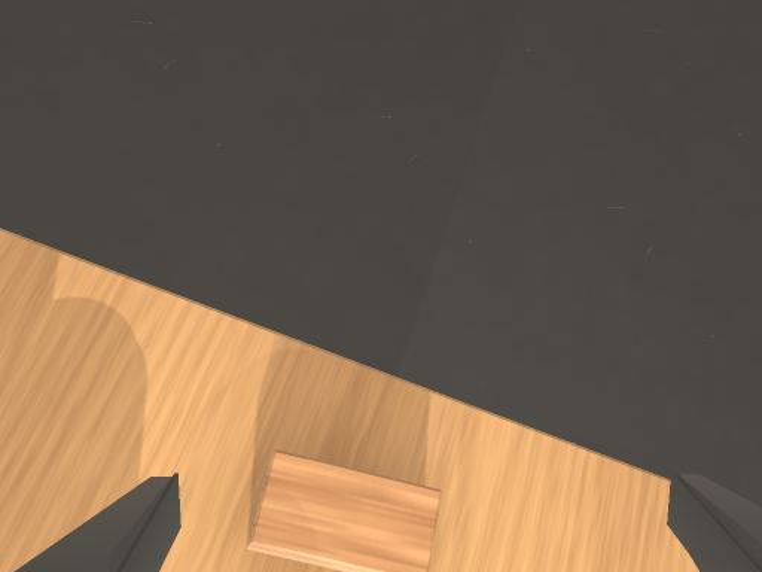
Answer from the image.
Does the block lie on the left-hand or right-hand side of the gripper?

left

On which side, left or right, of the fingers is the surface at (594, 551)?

right

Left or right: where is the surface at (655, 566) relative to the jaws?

right

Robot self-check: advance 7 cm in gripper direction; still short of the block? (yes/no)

yes

